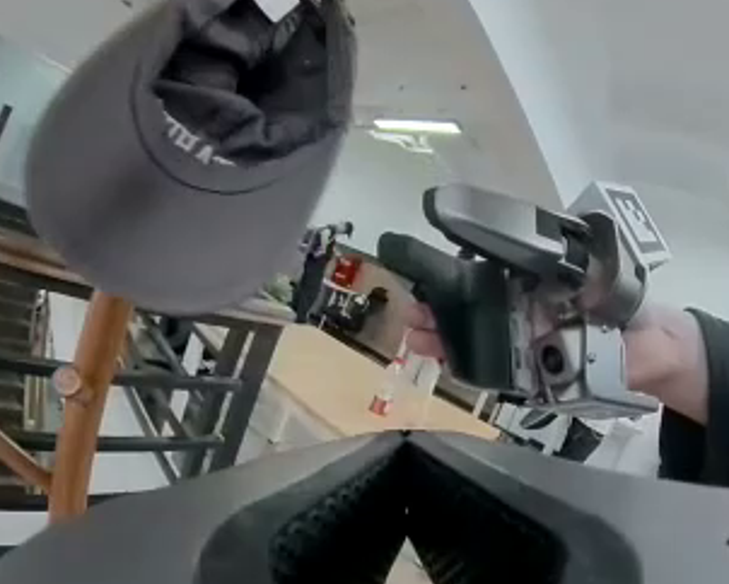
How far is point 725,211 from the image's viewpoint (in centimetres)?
258.1

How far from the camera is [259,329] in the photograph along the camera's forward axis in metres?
0.93

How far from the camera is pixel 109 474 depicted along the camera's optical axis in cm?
126.1

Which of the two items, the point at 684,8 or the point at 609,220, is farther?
the point at 684,8

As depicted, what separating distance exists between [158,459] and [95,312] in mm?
1328

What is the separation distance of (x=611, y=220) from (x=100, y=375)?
32.0 cm

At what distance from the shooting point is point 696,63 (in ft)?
5.13

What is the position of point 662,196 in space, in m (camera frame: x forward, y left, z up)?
(2.966, -3.083, 0.942)

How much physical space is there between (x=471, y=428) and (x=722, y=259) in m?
3.40

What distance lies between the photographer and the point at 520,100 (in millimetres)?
1296

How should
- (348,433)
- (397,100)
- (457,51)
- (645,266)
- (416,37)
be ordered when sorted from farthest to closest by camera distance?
(397,100) → (416,37) → (457,51) → (348,433) → (645,266)

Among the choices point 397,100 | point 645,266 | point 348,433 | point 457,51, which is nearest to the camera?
point 645,266

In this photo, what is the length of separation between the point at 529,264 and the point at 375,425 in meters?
0.98

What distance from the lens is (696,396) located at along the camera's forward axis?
179 millimetres

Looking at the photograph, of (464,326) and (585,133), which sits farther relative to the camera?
(585,133)

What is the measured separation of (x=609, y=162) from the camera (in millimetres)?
2926

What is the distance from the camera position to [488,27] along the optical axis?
3.301 ft

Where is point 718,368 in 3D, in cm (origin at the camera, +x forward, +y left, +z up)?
(17.0, -22.2, -5.6)

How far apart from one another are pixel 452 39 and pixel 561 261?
4.321ft

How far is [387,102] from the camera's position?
4.05m

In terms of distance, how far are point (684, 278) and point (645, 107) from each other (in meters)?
1.75

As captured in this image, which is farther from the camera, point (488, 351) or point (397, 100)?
point (397, 100)

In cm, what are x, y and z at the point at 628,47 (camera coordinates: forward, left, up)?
(177.6, -179.0, 167.1)
